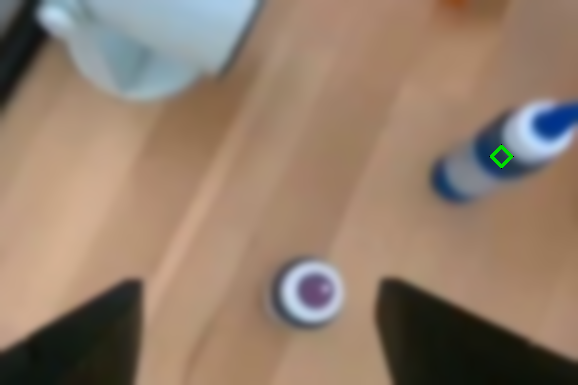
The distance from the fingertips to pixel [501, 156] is two hundred five millimetres.
